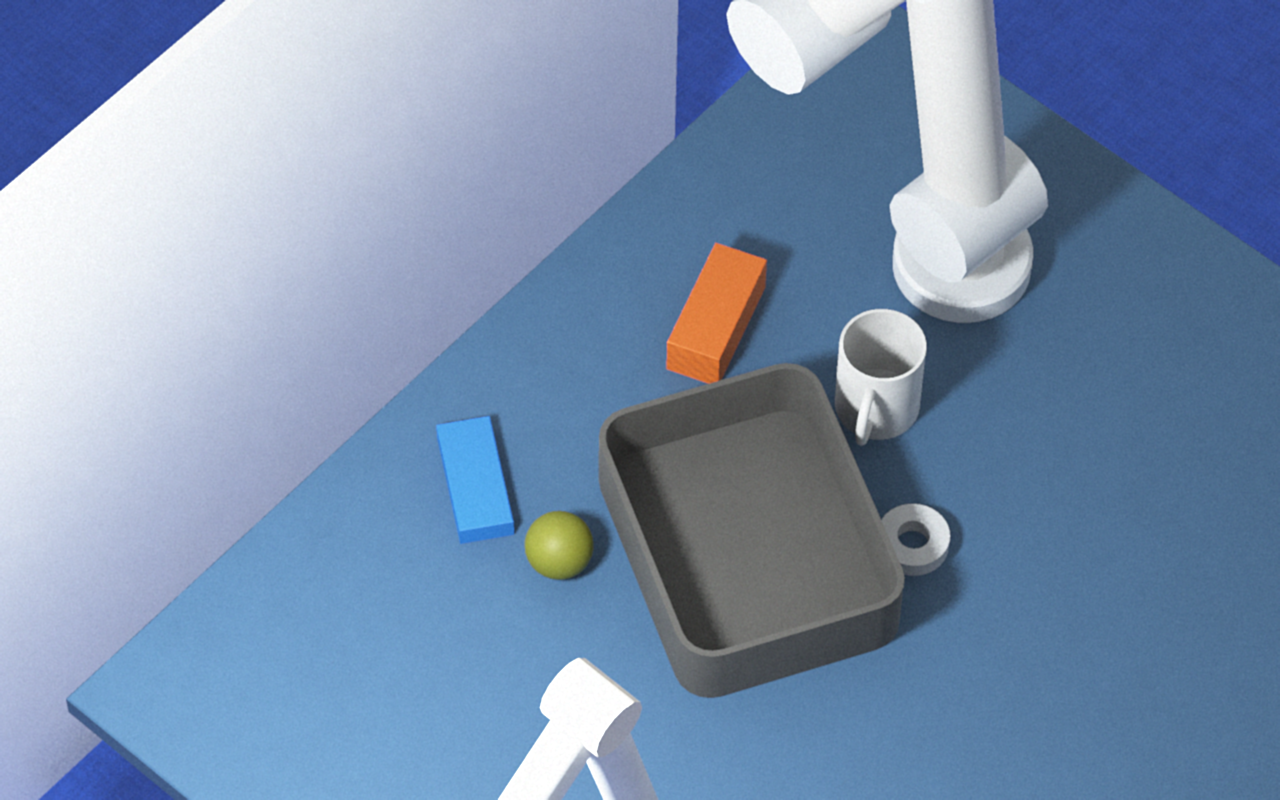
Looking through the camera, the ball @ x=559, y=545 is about 4.36 meters away.
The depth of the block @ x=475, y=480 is 4.44 meters.
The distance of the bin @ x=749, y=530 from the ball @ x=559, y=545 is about 0.20 meters.
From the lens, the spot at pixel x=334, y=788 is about 4.28 meters away.
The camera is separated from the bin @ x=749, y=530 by 4.43 meters.
